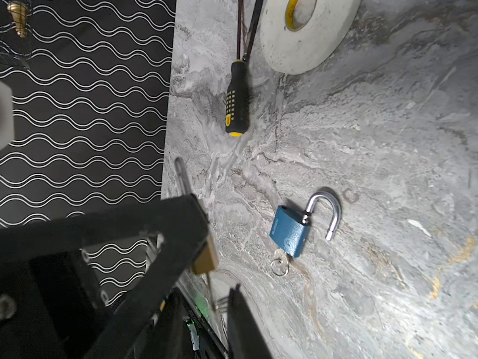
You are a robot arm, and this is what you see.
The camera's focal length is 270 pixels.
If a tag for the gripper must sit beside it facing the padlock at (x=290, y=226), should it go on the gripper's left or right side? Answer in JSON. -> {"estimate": "right"}
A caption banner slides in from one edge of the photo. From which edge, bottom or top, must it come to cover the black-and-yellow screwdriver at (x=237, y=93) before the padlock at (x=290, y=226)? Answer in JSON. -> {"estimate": "top"}
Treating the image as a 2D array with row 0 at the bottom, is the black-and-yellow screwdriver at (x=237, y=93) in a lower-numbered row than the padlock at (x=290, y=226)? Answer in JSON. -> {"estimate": "no"}
